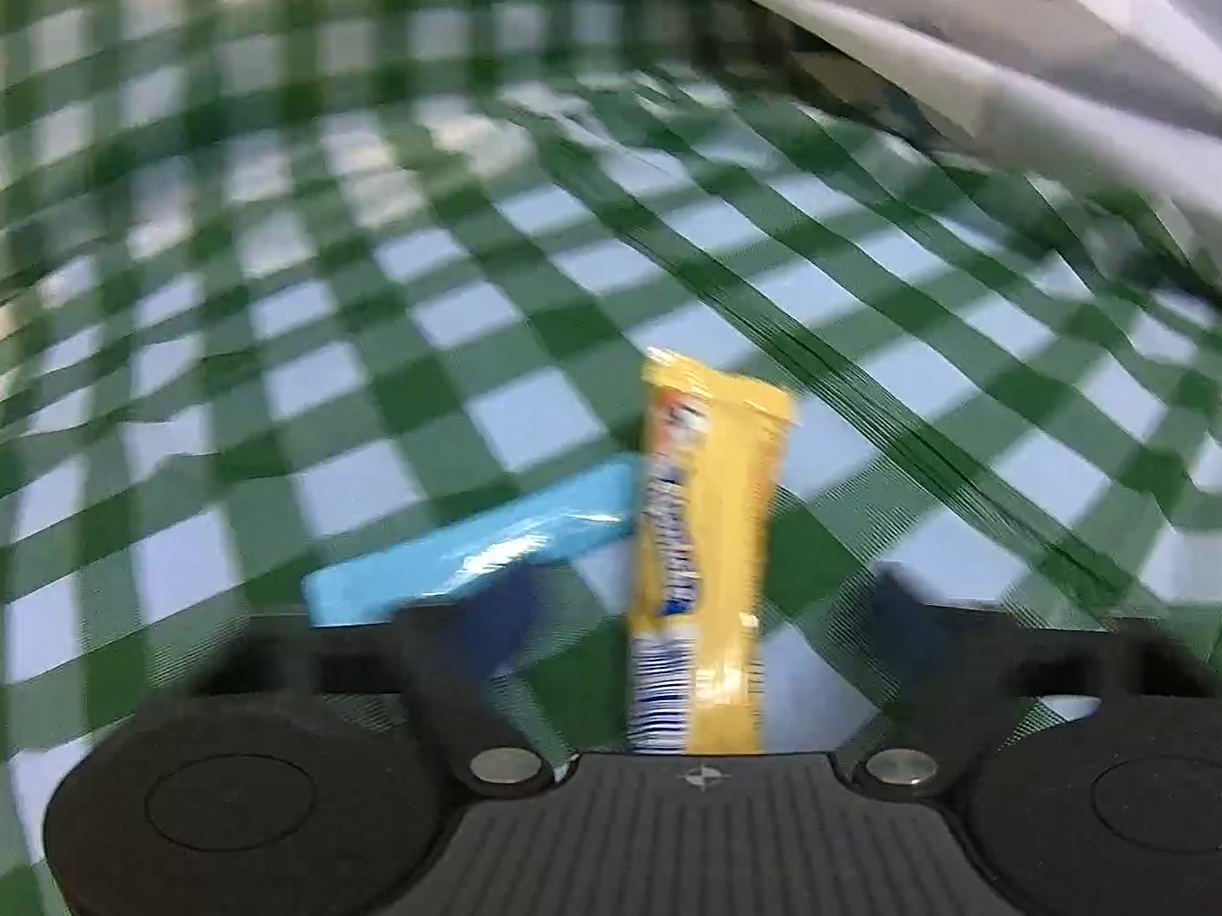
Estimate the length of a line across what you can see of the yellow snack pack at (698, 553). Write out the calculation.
Real span ≈ 2.7 cm
Edges: (637, 550), (763, 558)
Span in pixels = sqrt((763 - 637)^2 + (558 - 550)^2) = 126 px
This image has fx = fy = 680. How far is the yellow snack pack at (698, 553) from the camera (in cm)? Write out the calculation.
Depth = focal length * real span / span in pixels = 680 * 2.7 / 126 = 14.6 cm
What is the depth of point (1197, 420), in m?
0.199
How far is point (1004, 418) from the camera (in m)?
0.198
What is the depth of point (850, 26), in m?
0.354
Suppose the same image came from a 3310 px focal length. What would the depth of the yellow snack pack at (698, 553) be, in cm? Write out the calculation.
Depth = focal length * real span / span in pixels = 3310 * 2.7 / 126 = 70.9 cm
